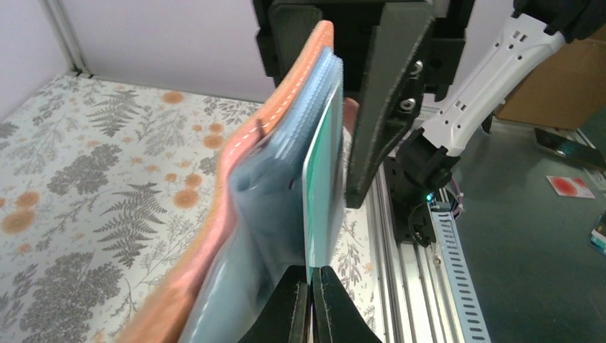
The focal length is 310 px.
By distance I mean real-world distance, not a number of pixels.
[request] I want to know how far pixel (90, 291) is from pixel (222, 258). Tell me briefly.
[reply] Best guess: 46.2cm.
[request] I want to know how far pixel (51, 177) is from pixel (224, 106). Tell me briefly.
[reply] Best guess: 34.7cm.
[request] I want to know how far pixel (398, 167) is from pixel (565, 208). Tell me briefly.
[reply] Best guess: 35.9cm.
